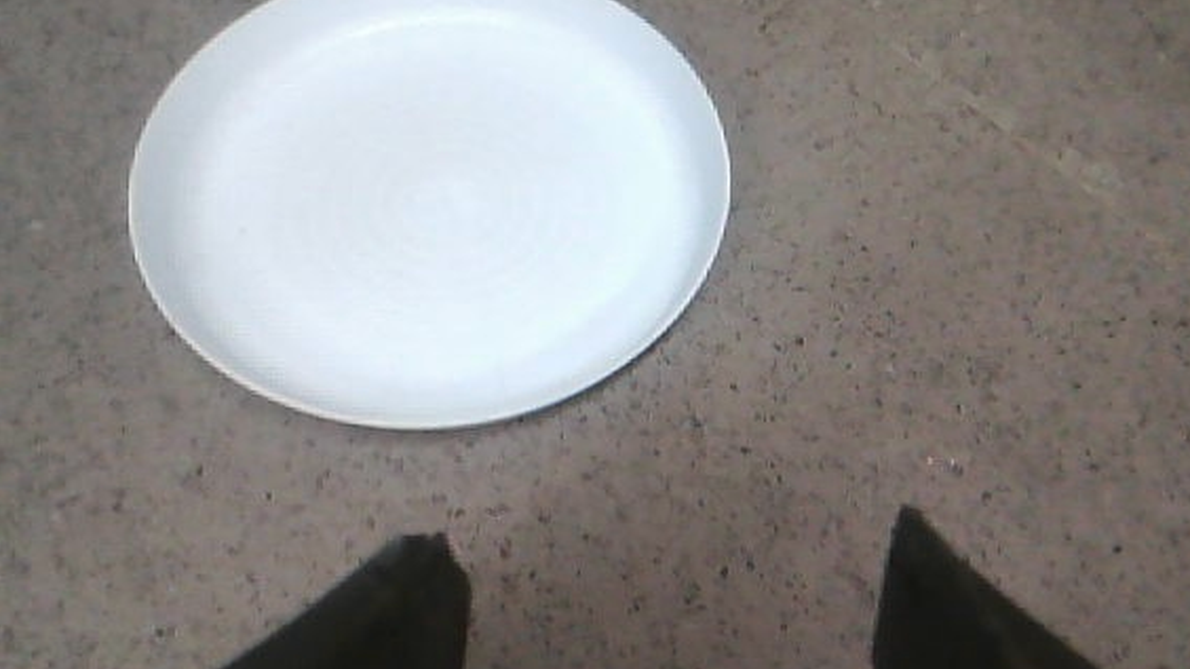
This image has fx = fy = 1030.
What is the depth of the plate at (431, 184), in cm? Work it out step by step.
Physical size ~ 18.5 cm
Edge pixels: (129, 193), (728, 193)
Size in pixels = 728 - 129 = 599 px
Distance from the camera = focal length * physical size / size in pixels = 1030 * 18.5 / 599 = 31.8 cm
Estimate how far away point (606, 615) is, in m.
0.284
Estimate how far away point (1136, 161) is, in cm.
37.1
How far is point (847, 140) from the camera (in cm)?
36.8
